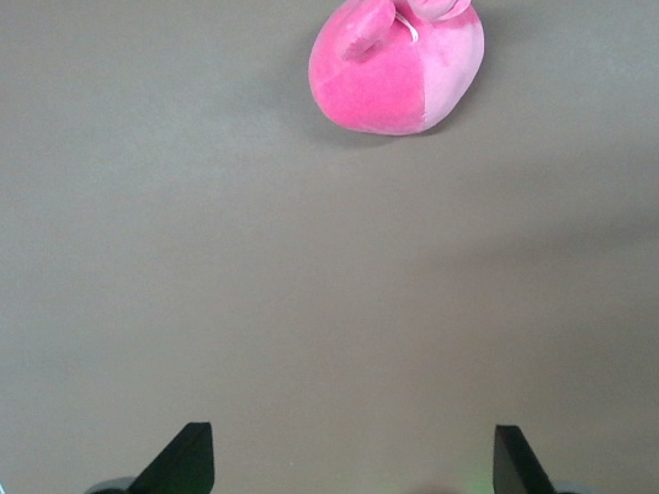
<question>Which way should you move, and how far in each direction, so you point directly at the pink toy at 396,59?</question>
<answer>0.8 in to the right / 9.2 in up</answer>
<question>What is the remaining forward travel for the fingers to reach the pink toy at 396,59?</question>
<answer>11.3 in</answer>
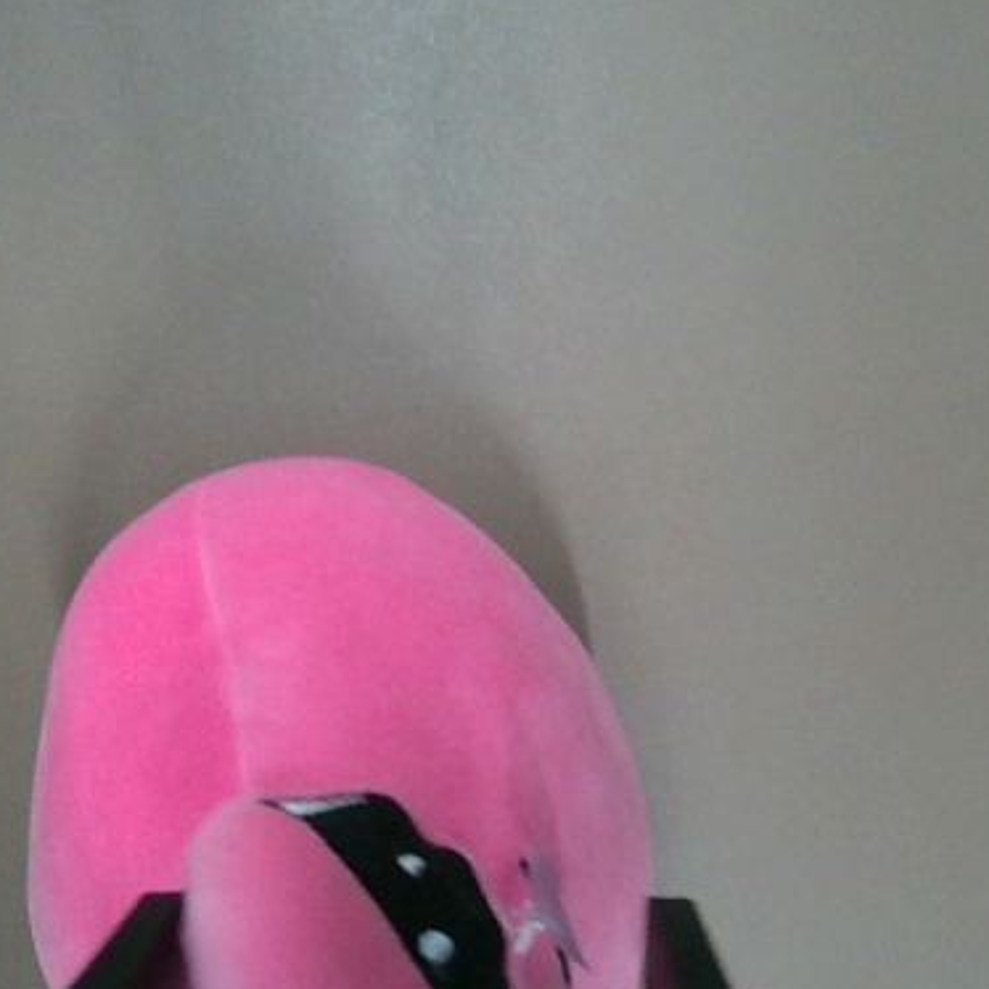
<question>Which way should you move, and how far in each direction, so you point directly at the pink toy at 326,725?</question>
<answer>0.6 in to the left / 1.5 in up</answer>
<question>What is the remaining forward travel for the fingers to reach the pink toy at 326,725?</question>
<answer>0.5 in</answer>
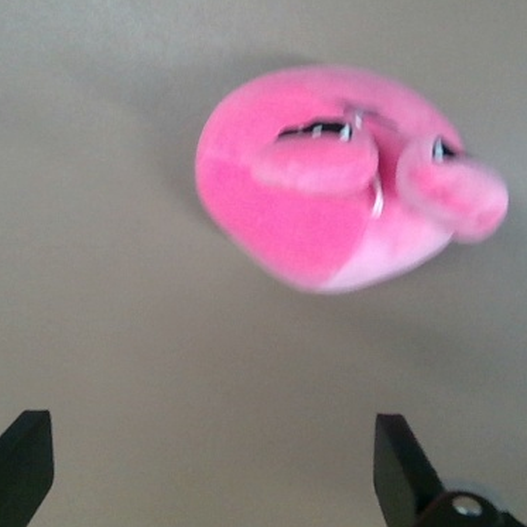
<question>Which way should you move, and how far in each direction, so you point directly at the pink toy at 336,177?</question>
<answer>2.1 in to the right / 3.3 in up</answer>
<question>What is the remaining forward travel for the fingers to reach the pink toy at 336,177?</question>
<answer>4.4 in</answer>
